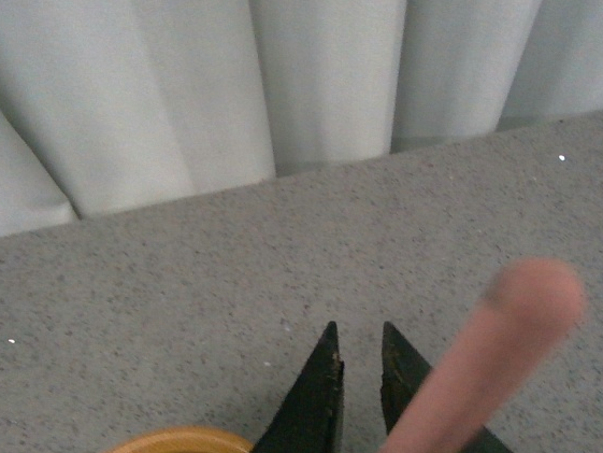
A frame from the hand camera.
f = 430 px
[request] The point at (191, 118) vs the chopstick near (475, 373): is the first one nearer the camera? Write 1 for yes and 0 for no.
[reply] 0
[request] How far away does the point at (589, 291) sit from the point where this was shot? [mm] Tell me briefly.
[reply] Relative to the camera, the point at (589, 291) sits at a depth of 285 mm.
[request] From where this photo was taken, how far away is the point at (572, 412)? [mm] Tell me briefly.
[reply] The point at (572, 412) is at a depth of 235 mm.
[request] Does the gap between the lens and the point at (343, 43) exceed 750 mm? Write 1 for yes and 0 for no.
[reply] 0
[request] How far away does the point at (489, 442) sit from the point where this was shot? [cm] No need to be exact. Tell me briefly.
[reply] In camera coordinates, the point at (489, 442) has a depth of 6 cm.
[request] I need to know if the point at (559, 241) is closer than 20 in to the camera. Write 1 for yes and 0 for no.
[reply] 1
